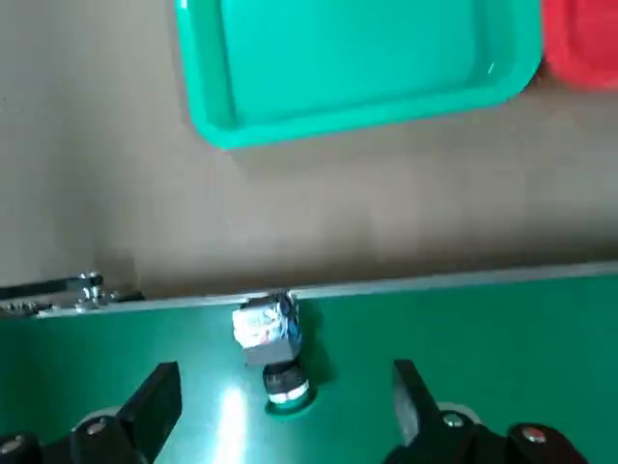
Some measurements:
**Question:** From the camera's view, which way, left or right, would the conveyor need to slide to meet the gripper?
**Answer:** left

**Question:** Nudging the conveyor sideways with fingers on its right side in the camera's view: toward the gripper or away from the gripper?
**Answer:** toward the gripper

